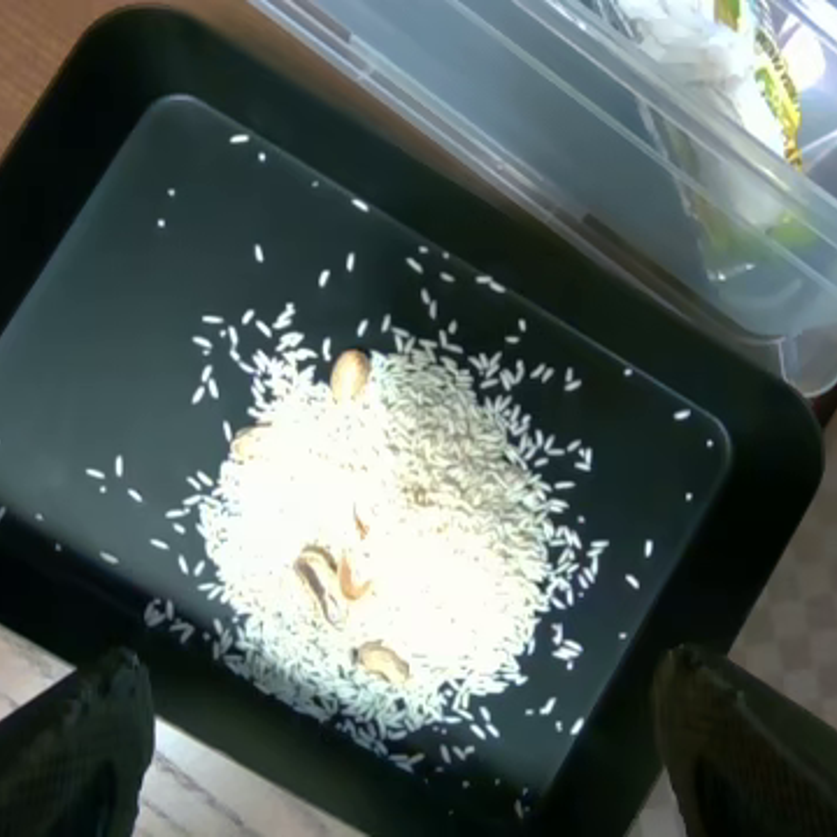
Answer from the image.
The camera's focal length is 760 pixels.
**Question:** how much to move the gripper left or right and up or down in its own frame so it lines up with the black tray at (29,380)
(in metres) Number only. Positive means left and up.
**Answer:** [0.128, -0.030]

